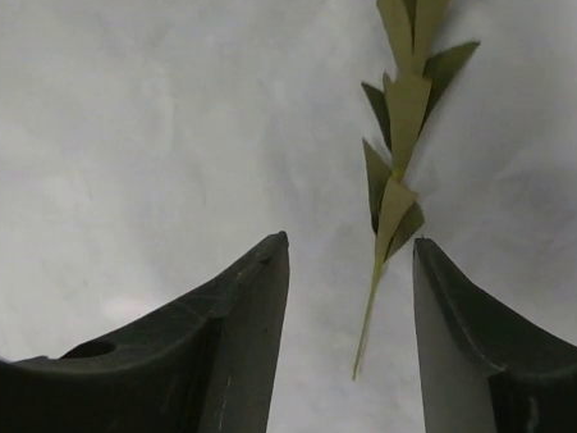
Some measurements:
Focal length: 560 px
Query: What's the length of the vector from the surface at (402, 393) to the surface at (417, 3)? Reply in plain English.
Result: The distance is about 17.5 cm.
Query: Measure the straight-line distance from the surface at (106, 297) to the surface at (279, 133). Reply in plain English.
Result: My estimate is 11.6 cm.
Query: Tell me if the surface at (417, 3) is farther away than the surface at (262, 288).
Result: Yep
